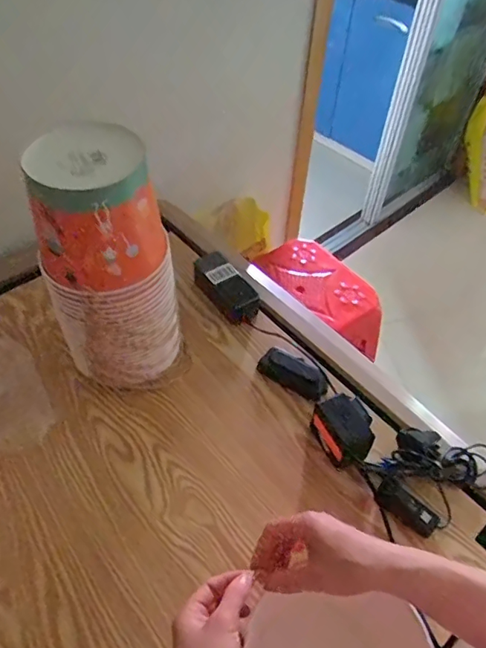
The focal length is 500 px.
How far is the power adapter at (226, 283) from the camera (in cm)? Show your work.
Edge pixels: (198, 258), (253, 320)
Actual size ≈ 13.9 cm
Apparent size = √((253 − 198)² + (320 − 258)²) = 83 px
Distance from the camera = focal length × actual size ÷ apparent size = 500 × 13.9 ÷ 83 = 83.7 cm
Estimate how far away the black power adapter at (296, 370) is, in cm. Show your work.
Edge pixels: (261, 356), (327, 392)
Actual size ≈ 11.2 cm
Apparent size = √((327 − 261)² + (392 − 356)²) = 75 px
Distance from the camera = focal length × actual size ÷ apparent size = 500 × 11.2 ÷ 75 = 74.7 cm
